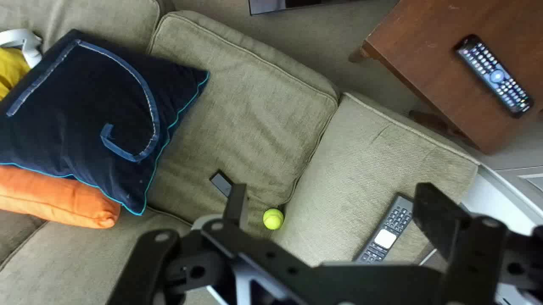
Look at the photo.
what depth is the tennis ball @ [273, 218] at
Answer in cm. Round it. Around 61 centimeters.
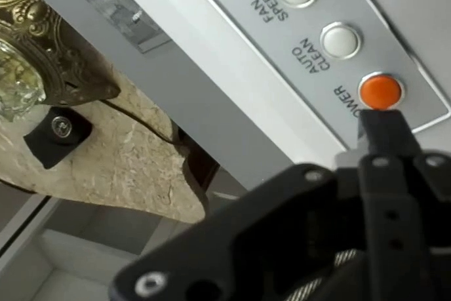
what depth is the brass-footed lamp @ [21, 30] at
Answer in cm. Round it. Around 57 centimeters.
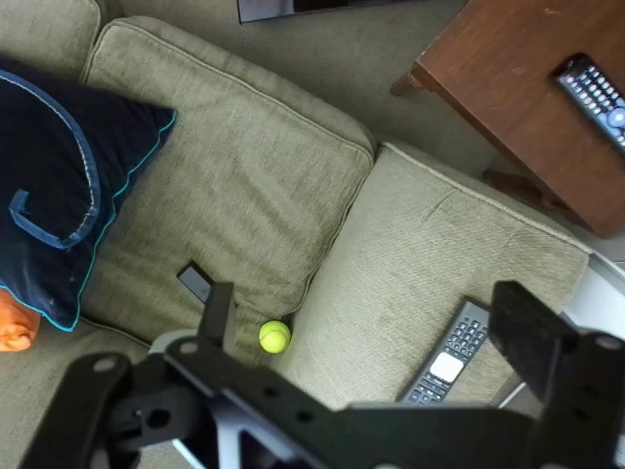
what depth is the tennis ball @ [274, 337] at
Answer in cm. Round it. Around 62 centimeters.
